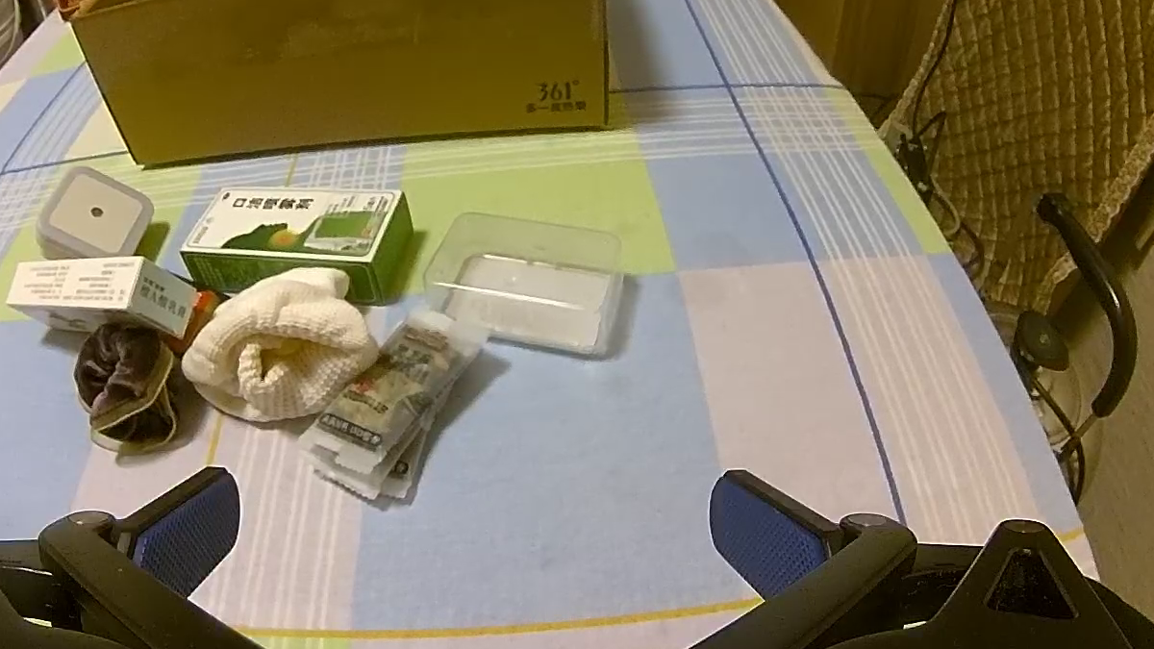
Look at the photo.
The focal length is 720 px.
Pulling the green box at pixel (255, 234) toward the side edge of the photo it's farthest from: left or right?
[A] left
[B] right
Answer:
B
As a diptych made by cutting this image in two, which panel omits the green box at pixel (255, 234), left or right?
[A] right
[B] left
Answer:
A
